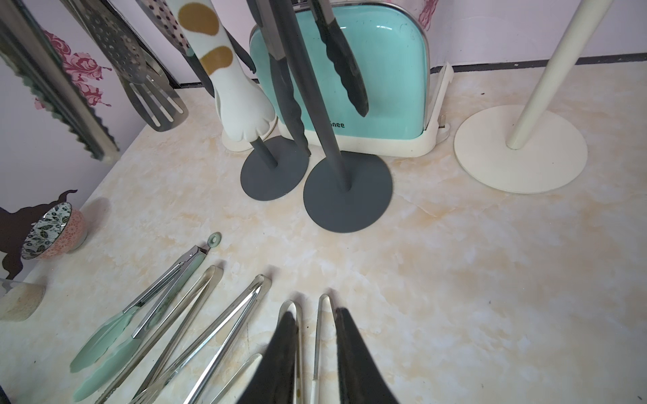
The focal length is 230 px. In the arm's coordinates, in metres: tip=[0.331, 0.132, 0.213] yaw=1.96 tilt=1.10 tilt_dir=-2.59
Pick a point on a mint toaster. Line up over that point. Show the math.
Mint toaster: at (394, 74)
Spot straight below the gripper: (369, 349)
Error right in the image ~ 0.071 m
Error up in the image ~ 0.228 m
Image right, in the arm's axes = (cos(yaw), sin(yaw)) = (cos(1.96), sin(1.96)) = (-0.379, 0.925)
Image up, in the arm's axes = (-sin(yaw), cos(yaw)) = (-0.925, -0.379)
Move = error right * image right + error up * image up = 0.071 * (-0.379, 0.925) + 0.228 * (-0.925, -0.379) = (-0.238, -0.021) m
Target = tip + move = (0.331, 0.132) + (-0.238, -0.021) = (0.093, 0.111) m
Distance to move = sqrt((-0.238)**2 + (-0.021)**2) = 0.239 m
Lined up to begin with (within 0.02 m)? 0.239 >= 0.02, so no
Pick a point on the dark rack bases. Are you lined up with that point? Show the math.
Dark rack bases: at (346, 195)
Spot straight below the gripper: (369, 349)
Error right in the image ~ -0.012 m
Error up in the image ~ 0.185 m
Image right, in the arm's axes = (cos(yaw), sin(yaw)) = (cos(1.96), sin(1.96)) = (-0.379, 0.925)
Image up, in the arm's axes = (-sin(yaw), cos(yaw)) = (-0.925, -0.379)
Move = error right * image right + error up * image up = -0.012 * (-0.379, 0.925) + 0.185 * (-0.925, -0.379) = (-0.167, -0.081) m
Target = tip + move = (0.331, 0.132) + (-0.167, -0.081) = (0.164, 0.051) m
Distance to move = sqrt((-0.167)**2 + (-0.081)**2) = 0.186 m
Lined up (within 0.02 m)? 0.186 >= 0.02, so no
